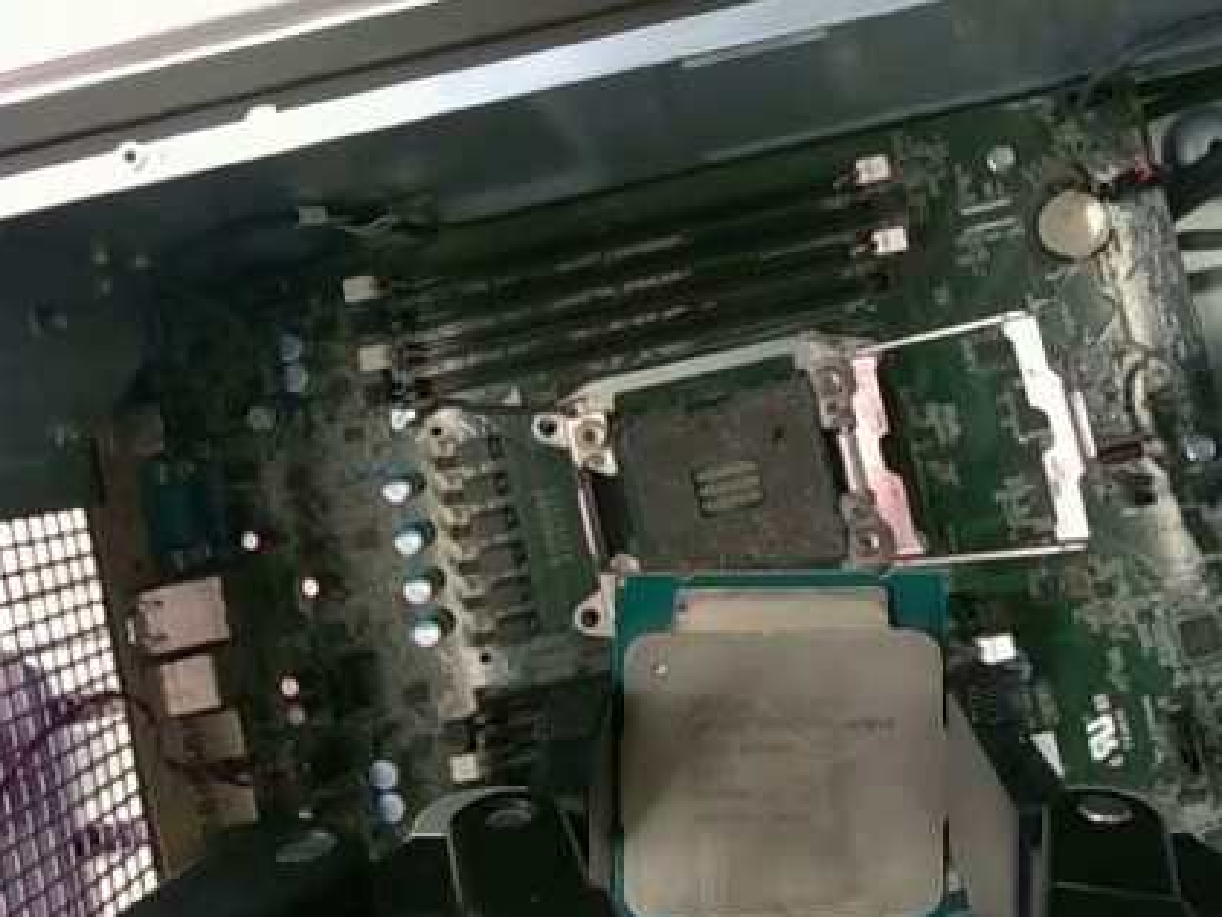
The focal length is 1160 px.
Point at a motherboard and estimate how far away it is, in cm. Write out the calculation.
Pixel: (895, 349)
Edge pixels: (136, 623), (1220, 456)
Apparent size = sqrt((1220 - 136)^2 + (623 - 456)^2) = 1097 px
Actual size ≈ 30.1 cm
Distance from the camera = focal length * actual size / apparent size = 1160 * 30.1 / 1097 = 31.8 cm
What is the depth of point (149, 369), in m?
0.332
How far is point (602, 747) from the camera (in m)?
0.142
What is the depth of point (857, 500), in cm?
32.5
